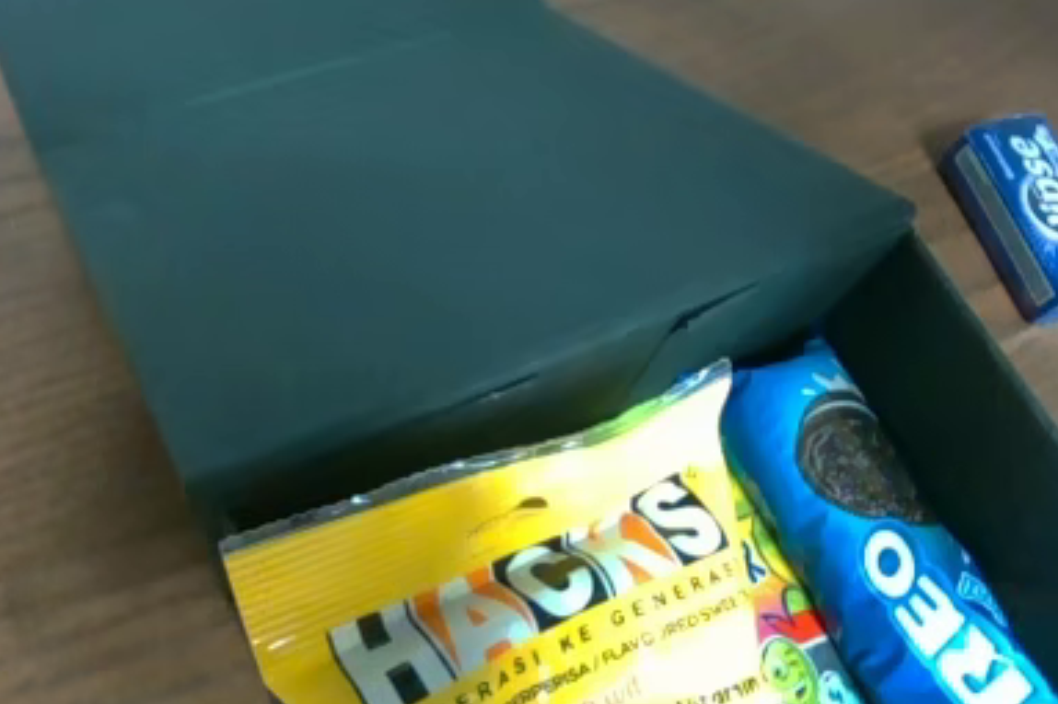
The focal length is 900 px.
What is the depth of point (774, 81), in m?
0.36
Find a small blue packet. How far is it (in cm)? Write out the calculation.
Pixel: (951, 680)
Endpoints: (852, 670), (982, 582)
Apparent size = sqrt((982 - 852)^2 + (670 - 582)^2) = 157 px
Actual size: about 4.2 cm
Depth = focal length * actual size / apparent size = 900 * 4.2 / 157 = 24.1 cm
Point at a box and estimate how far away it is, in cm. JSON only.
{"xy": [435, 227], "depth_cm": 24.1}
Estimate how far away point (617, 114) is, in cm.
28.2
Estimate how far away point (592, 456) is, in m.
0.18
